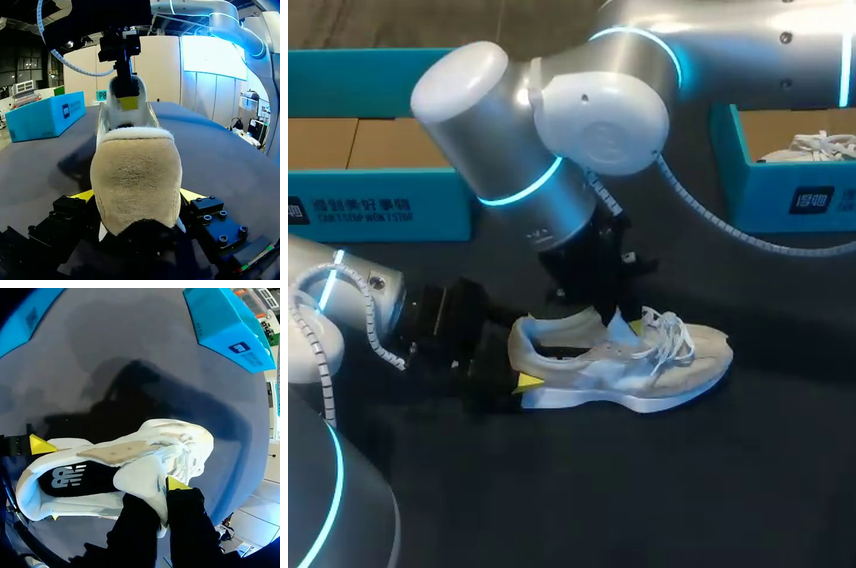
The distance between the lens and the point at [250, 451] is 340 millimetres.
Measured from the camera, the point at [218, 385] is 261 millimetres away.
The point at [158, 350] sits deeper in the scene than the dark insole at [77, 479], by 65 millimetres.
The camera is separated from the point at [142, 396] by 204 millimetres.
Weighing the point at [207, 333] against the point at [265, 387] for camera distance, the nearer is the point at [207, 333].
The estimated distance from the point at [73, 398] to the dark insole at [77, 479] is 119 millimetres.
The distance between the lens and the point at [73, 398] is 172 millimetres.
